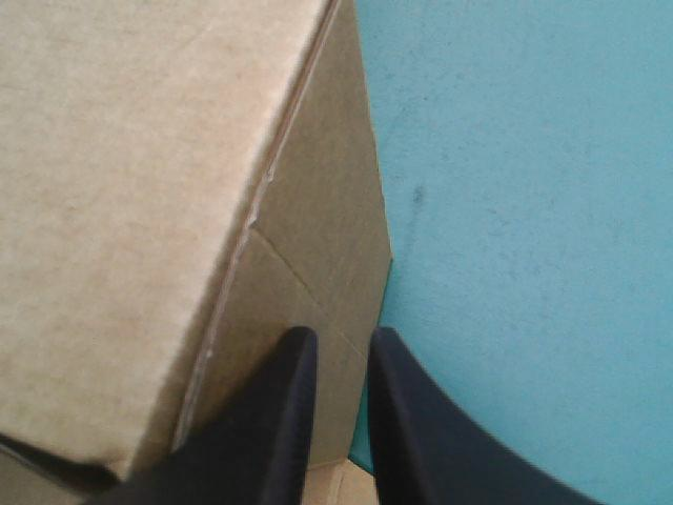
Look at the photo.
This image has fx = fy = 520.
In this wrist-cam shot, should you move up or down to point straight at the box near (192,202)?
up
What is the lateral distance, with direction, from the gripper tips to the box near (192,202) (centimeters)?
left 2.5 centimeters
